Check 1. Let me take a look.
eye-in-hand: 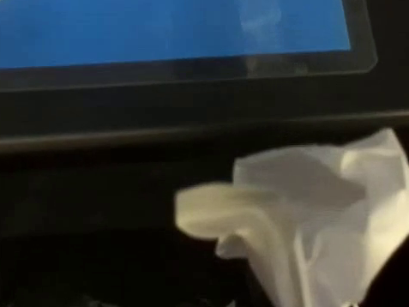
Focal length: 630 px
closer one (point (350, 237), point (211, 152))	Point (350, 237)
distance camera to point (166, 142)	18 centimeters
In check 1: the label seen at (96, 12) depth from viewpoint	20 centimeters
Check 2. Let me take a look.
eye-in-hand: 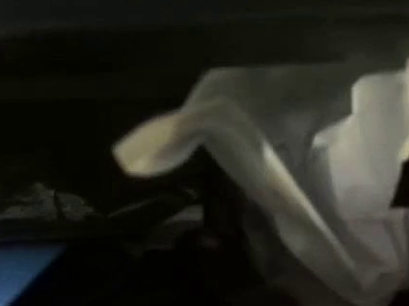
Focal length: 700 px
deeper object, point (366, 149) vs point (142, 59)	Point (366, 149)
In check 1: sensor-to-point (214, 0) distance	20 centimeters
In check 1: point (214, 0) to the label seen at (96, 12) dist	4 centimeters
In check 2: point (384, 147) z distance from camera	14 centimeters
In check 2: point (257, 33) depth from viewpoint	11 centimeters
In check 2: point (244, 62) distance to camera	12 centimeters
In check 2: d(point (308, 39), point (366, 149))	3 centimeters
